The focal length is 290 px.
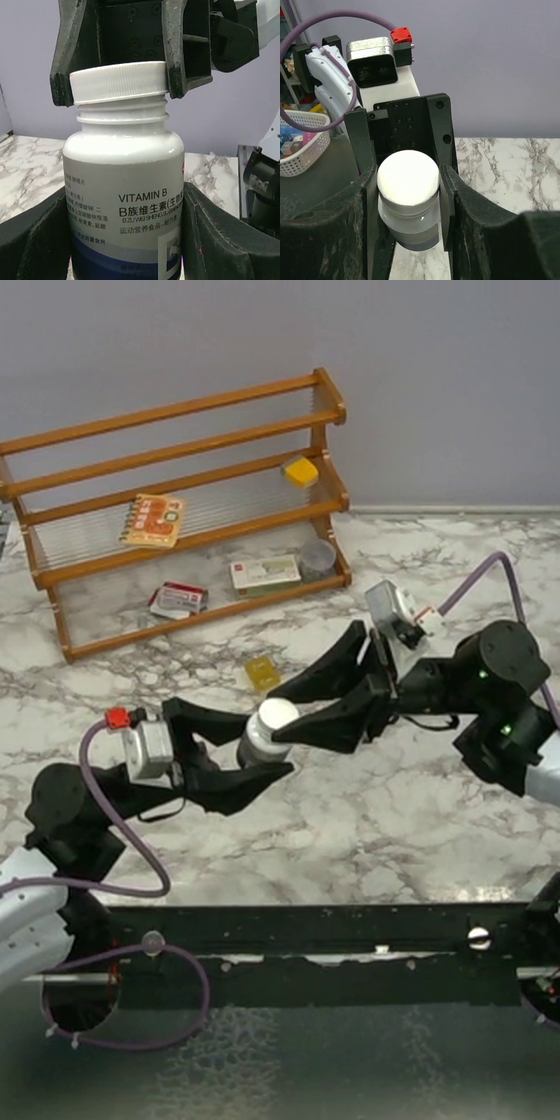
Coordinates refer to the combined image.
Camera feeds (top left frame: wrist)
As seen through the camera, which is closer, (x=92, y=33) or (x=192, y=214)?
(x=192, y=214)

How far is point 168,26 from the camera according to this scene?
0.382 ft

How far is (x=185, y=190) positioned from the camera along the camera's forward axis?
12.7 cm

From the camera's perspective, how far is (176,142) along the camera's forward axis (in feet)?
0.372

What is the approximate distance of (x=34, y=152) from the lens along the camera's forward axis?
0.826m

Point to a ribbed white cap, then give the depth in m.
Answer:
(119, 83), 0.100 m

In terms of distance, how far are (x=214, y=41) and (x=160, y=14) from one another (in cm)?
10.5

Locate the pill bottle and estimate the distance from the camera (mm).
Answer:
[123, 216], 102 mm

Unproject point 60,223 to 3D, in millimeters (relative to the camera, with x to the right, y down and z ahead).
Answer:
(-31, 33, 111)

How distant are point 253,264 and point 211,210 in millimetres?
50

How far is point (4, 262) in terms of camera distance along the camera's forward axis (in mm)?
65

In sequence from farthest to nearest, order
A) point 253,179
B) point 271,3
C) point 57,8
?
point 57,8
point 253,179
point 271,3

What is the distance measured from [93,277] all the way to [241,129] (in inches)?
29.08

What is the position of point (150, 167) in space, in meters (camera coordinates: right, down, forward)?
(0.004, 0.010, 0.102)

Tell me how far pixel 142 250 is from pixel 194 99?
0.705m

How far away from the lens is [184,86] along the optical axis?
0.112 m

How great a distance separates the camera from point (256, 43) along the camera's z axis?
30.0cm

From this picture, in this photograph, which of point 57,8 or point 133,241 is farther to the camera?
point 57,8

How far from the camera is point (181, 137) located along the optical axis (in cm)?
83.8
